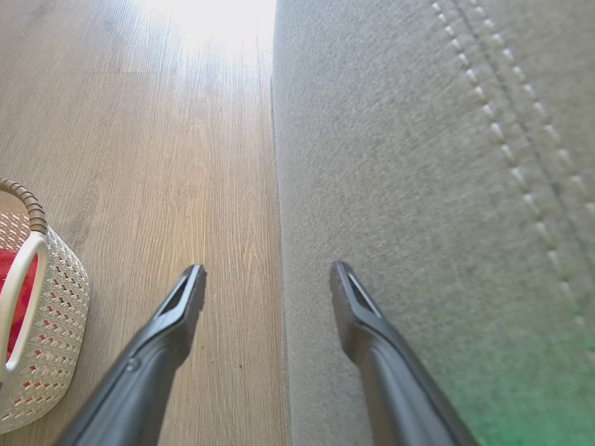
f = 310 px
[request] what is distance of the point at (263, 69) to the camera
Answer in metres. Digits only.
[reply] 0.558
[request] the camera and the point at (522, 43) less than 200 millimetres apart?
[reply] Yep.
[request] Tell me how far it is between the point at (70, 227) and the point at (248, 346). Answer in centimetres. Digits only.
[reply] 28.6
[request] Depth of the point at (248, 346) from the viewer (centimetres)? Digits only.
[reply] 34.8
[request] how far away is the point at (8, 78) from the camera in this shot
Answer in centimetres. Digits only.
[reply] 48.8
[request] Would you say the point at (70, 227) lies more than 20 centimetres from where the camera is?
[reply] Yep.
